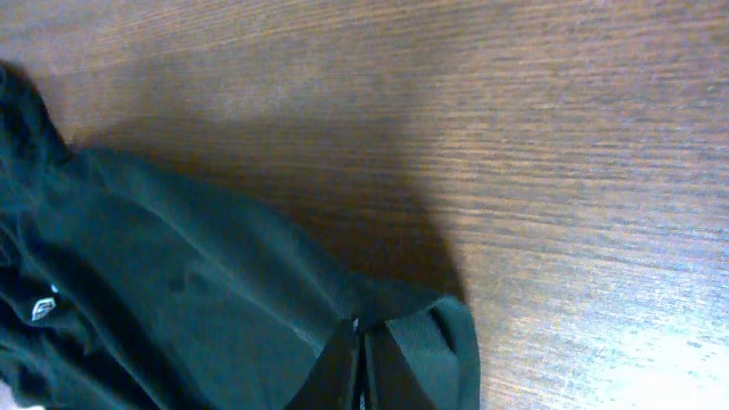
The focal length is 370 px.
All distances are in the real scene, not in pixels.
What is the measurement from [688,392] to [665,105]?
108mm

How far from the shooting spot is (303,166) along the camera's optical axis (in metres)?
0.206

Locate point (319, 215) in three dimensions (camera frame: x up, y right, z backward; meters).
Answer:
(-0.007, -0.023, -0.207)

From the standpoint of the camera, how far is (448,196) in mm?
171

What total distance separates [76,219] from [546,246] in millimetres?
368

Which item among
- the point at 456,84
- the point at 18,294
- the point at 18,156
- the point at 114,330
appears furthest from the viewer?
the point at 18,294

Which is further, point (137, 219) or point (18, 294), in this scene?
point (18, 294)

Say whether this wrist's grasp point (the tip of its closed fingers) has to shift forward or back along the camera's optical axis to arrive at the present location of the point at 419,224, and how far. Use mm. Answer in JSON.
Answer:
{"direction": "forward", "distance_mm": 85}

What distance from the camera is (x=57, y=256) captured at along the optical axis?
13.39 inches

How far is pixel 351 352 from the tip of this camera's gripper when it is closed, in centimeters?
2.2

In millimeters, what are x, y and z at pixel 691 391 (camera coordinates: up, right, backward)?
(-71, 125, -139)

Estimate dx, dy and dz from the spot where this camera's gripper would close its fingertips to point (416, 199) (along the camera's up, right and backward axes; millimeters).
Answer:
(37, 27, -84)

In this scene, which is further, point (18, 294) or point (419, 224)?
point (18, 294)

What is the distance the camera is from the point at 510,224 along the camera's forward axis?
16.0 centimetres

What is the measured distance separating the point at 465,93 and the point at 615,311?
0.353 feet

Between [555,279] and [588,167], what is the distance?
0.048 meters

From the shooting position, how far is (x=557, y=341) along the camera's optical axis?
15.8 centimetres

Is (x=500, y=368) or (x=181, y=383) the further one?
(x=181, y=383)

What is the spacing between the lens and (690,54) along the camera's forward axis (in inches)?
4.86

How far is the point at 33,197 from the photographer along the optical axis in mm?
340

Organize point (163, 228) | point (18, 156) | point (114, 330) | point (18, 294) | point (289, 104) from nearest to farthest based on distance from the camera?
point (289, 104)
point (163, 228)
point (114, 330)
point (18, 156)
point (18, 294)

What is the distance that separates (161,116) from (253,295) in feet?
0.464

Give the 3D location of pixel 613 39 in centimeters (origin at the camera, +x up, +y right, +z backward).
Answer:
(6.0, 9.1, -13.2)

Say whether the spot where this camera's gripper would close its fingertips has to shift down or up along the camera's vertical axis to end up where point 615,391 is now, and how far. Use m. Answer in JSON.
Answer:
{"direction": "down", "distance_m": 0.043}

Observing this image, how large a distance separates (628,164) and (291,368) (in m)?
0.212

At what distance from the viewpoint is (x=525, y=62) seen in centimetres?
14.7

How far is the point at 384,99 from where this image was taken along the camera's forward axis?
177 millimetres
